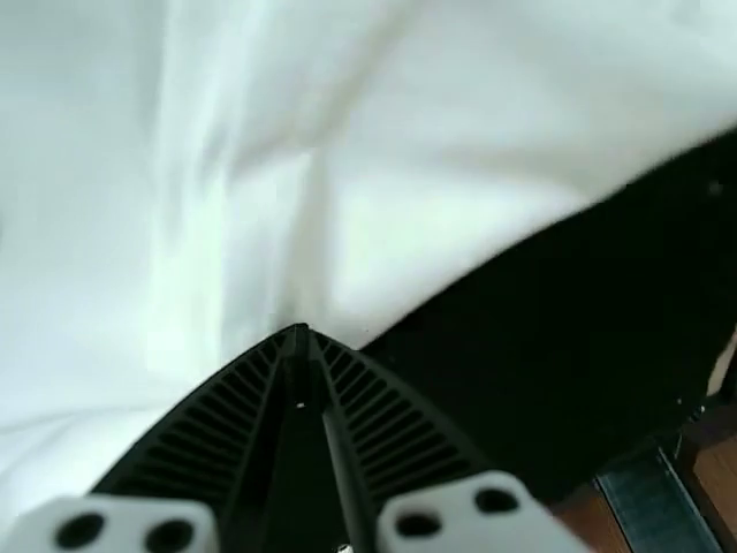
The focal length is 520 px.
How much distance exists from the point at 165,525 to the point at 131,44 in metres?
0.095

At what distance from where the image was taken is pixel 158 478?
0.275 ft

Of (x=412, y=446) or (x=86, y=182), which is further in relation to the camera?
(x=86, y=182)

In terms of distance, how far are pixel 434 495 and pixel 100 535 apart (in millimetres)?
46

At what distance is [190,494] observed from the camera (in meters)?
0.081

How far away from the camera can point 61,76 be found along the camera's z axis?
11.3 cm

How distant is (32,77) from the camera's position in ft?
0.363

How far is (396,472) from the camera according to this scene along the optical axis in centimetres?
8.7

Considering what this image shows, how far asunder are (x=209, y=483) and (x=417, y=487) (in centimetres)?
3.3

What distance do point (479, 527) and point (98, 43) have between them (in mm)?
116

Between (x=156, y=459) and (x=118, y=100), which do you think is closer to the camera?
(x=156, y=459)

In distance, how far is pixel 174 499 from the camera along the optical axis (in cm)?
8.0

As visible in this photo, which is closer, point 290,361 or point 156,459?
point 156,459

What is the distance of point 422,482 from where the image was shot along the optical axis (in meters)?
0.084

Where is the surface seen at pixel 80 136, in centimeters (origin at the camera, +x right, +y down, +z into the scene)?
(-6.4, -3.1, 12.3)

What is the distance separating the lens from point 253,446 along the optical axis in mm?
94

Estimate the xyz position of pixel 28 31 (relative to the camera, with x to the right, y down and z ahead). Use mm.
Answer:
(-66, -48, 105)
